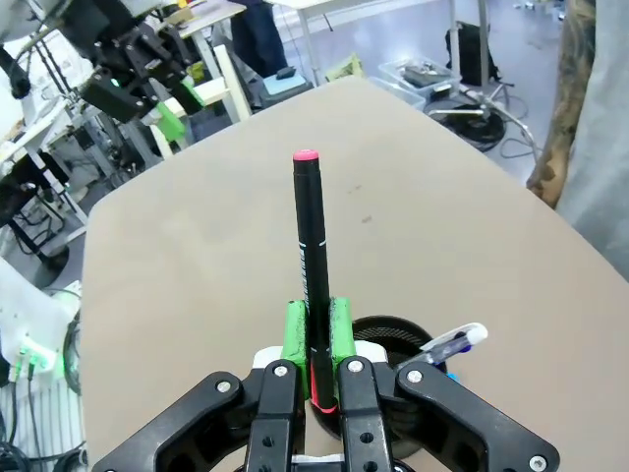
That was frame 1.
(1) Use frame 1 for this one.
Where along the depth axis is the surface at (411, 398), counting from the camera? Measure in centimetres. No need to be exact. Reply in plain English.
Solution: 9 cm, roughly.
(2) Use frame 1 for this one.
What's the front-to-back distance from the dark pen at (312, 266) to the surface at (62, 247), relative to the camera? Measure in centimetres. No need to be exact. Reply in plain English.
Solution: Roughly 186 cm.
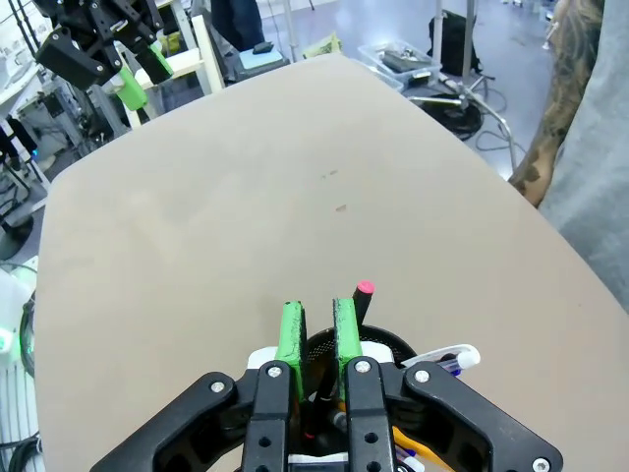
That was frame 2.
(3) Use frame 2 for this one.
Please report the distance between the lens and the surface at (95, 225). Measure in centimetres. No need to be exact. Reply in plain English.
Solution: It's about 43 cm away.
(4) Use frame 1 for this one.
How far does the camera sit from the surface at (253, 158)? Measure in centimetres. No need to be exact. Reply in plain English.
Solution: Depth: 56 cm.
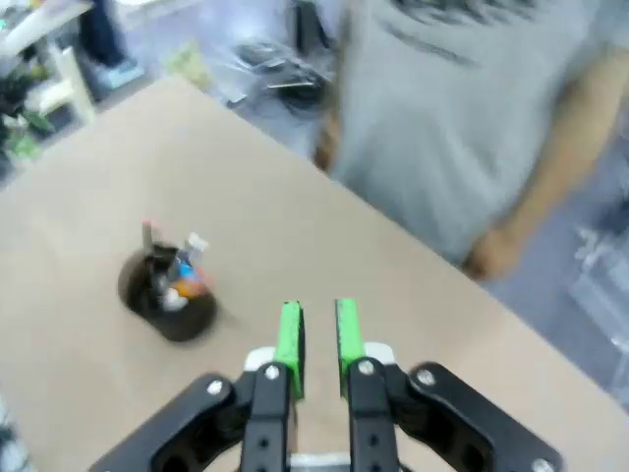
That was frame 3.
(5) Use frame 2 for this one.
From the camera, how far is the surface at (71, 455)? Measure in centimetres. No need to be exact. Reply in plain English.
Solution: Somewhere near 24 cm.
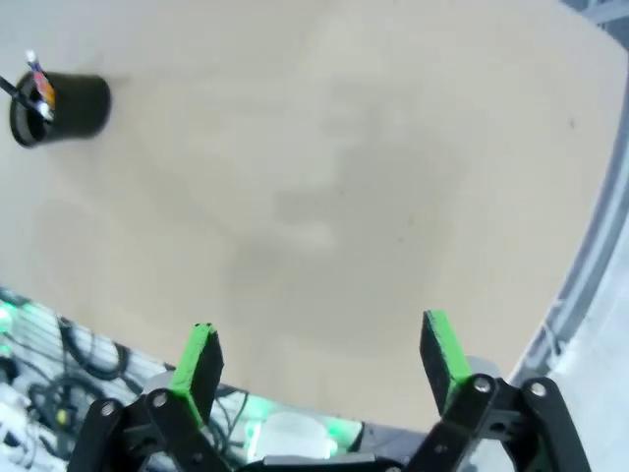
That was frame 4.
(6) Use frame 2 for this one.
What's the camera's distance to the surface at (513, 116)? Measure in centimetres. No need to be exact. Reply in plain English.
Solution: Maybe 157 cm.
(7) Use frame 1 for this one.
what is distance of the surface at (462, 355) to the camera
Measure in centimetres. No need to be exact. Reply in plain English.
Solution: 28 cm.
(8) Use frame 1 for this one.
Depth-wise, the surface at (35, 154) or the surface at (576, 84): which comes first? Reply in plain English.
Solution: The closer one is the surface at (576, 84).
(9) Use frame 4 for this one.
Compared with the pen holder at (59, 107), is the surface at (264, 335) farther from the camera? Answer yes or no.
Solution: Yes
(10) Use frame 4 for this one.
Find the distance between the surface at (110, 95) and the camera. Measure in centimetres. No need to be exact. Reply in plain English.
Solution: That's 34 cm.
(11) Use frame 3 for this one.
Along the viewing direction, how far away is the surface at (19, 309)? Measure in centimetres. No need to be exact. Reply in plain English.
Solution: Approximately 41 cm.
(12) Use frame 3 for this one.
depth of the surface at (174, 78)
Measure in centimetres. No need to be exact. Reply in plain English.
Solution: The depth is 73 cm.
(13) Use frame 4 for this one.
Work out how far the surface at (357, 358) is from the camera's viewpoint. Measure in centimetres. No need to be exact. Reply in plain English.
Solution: 41 cm from the camera.
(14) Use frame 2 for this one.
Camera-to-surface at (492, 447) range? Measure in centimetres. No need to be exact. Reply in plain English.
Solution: About 6 cm.
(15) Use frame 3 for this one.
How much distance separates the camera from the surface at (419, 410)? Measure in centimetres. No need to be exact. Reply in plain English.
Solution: About 9 cm.
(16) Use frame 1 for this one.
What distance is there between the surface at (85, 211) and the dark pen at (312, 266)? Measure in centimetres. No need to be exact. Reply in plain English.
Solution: I get 267 cm.
